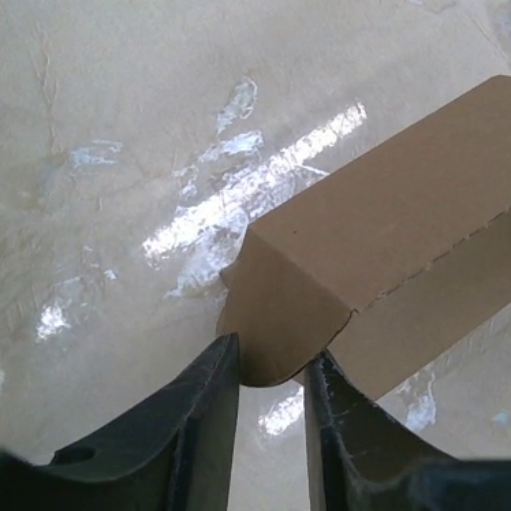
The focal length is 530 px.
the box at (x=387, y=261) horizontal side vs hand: right
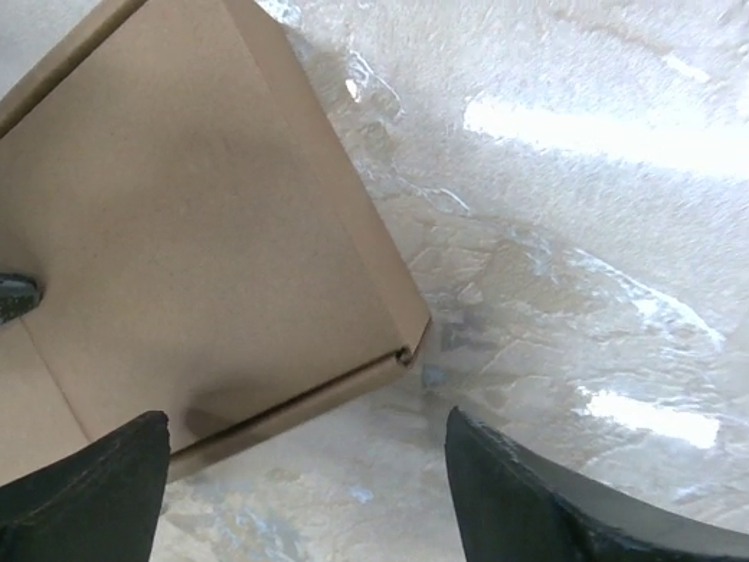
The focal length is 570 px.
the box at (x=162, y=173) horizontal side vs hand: left
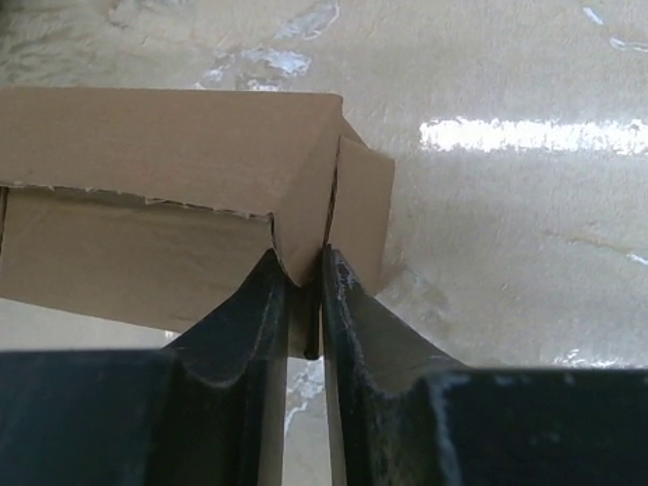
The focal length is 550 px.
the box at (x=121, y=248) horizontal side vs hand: left
